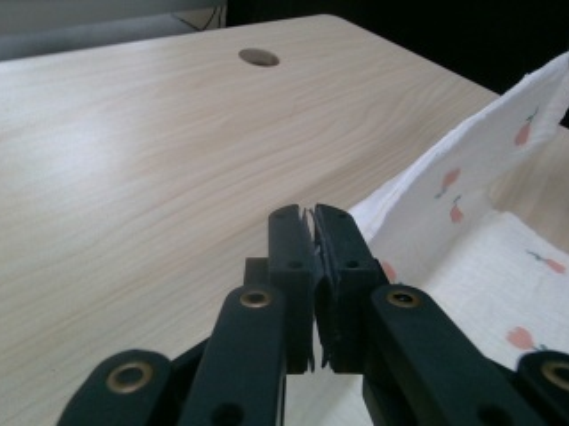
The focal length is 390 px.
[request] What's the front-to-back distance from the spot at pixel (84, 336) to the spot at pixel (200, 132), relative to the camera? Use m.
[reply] 0.141
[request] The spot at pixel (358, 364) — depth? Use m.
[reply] 0.080
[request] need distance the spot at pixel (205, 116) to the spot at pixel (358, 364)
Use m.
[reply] 0.300
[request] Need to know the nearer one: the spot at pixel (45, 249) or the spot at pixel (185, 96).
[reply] spot at pixel (45, 249)
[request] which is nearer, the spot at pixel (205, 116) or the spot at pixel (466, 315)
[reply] spot at pixel (466, 315)
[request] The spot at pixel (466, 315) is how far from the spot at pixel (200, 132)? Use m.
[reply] 0.242
